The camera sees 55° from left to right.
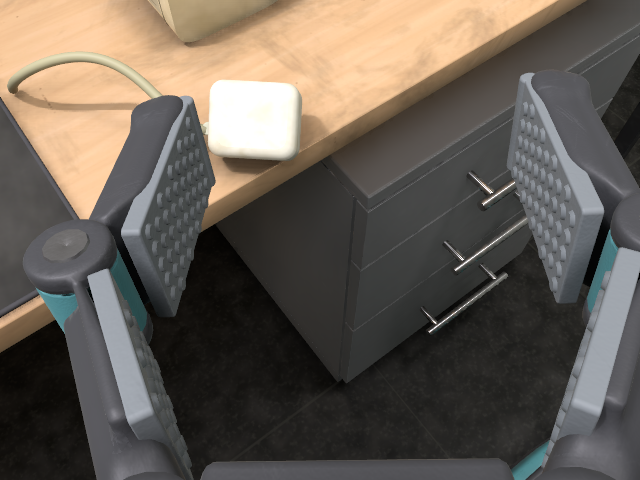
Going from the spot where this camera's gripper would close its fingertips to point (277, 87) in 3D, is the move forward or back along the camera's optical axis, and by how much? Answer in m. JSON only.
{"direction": "forward", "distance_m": 0.211}

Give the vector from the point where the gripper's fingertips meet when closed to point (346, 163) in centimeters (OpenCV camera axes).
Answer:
(1.6, -5.1, 42.5)

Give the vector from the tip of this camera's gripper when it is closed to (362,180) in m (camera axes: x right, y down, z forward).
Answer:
(0.030, -0.034, 0.416)

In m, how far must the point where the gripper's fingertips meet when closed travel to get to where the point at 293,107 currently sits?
0.221

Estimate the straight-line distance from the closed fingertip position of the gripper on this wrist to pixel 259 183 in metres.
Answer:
0.245

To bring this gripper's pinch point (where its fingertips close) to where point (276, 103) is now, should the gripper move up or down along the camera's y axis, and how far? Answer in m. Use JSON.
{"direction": "up", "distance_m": 0.058}

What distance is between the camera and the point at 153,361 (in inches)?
4.08

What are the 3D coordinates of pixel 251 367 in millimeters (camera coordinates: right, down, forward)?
(-121, 225, 1083)

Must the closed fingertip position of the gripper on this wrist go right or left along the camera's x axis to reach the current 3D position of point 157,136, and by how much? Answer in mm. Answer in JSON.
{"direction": "left", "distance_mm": 41}

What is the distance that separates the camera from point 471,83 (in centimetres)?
60.9

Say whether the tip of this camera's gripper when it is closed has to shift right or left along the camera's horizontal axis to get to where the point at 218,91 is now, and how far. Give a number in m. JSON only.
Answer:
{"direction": "left", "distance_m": 0.065}

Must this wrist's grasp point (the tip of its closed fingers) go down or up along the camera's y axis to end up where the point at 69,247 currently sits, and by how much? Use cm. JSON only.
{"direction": "down", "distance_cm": 2.0}

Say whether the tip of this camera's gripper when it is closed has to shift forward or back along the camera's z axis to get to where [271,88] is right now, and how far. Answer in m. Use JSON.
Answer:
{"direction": "forward", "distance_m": 0.211}

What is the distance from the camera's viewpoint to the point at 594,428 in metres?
0.077

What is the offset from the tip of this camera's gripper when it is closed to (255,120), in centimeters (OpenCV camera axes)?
(-4.4, -4.9, 21.3)

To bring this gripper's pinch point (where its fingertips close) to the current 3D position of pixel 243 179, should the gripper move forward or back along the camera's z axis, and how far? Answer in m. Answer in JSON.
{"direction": "forward", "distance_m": 0.233}

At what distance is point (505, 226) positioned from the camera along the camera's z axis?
0.925m

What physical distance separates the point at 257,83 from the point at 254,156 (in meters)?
0.041

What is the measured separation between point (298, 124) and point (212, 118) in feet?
0.161
